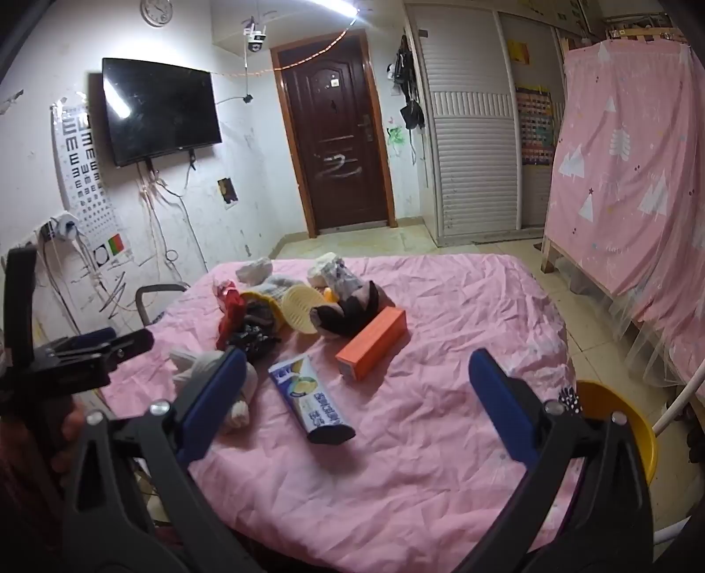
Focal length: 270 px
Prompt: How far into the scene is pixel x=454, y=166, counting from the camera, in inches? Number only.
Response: 70.6

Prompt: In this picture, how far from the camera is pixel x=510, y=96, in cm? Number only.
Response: 146.1

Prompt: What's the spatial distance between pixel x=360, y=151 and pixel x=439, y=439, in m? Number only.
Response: 2.560

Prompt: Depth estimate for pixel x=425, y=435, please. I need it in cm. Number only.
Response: 17.5

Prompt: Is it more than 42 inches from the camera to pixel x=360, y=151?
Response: yes

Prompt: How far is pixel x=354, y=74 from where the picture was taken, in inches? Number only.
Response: 78.3

